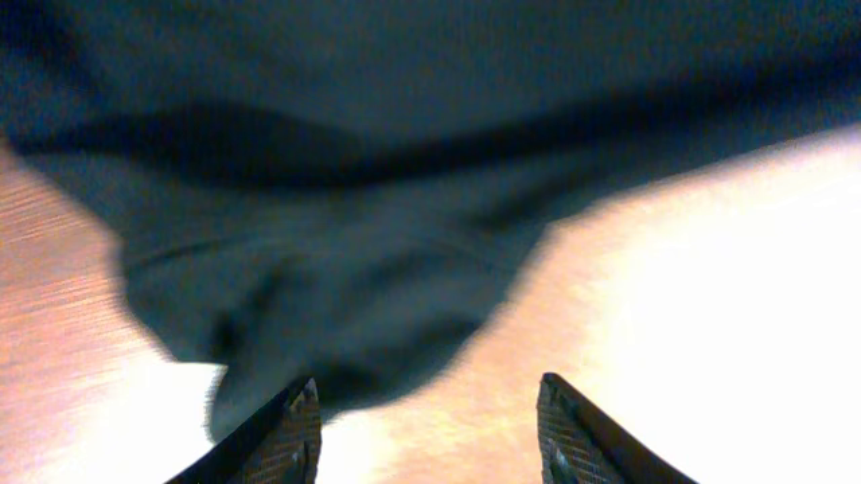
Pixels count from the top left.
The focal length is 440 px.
> What distance along the pointing axis separates the jaws from the T-shirt at 327,153, in centimetres?
10 centimetres
> The T-shirt at 327,153: left or right of the hand?
left
